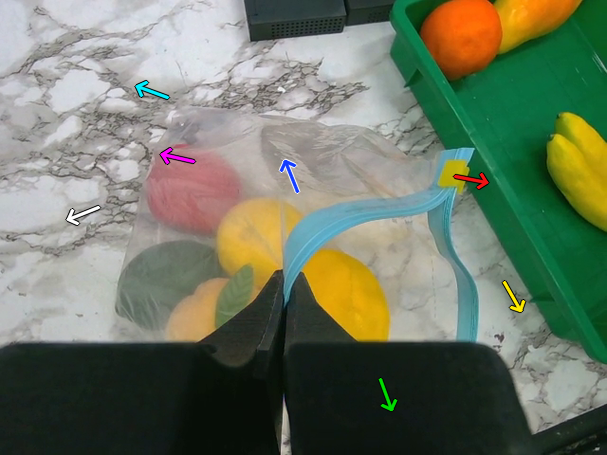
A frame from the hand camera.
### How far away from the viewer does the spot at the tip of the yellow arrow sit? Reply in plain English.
Somewhere near 365 millimeters.

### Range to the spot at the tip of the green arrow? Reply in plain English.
Depth: 29 millimeters.

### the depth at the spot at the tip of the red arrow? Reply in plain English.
It's 341 millimeters away.

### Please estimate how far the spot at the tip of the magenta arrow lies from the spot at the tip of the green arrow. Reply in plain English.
350 millimeters or so.

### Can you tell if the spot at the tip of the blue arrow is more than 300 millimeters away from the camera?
Yep.

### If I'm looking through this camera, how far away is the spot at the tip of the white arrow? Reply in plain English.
Approximately 343 millimeters.

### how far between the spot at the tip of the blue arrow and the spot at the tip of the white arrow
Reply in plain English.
approx 210 millimeters

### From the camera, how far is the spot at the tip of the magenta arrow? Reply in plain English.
339 millimeters from the camera.

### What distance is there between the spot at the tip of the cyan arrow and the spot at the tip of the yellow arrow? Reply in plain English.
Looks like 442 millimeters.

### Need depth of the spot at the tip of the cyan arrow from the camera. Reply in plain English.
369 millimeters.

